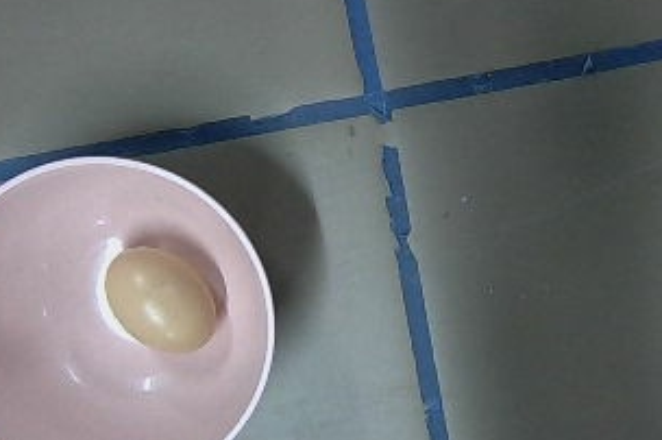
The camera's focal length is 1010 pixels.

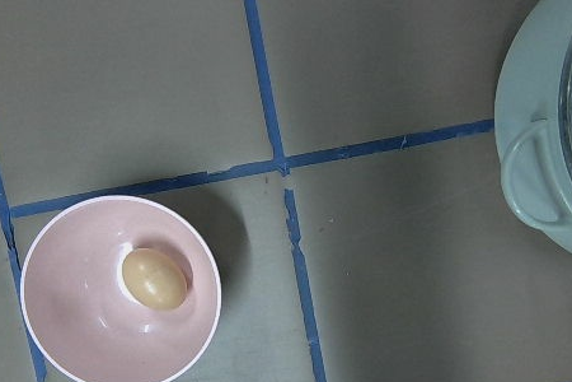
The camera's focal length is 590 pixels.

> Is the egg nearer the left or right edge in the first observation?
Left
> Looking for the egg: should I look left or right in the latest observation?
Left
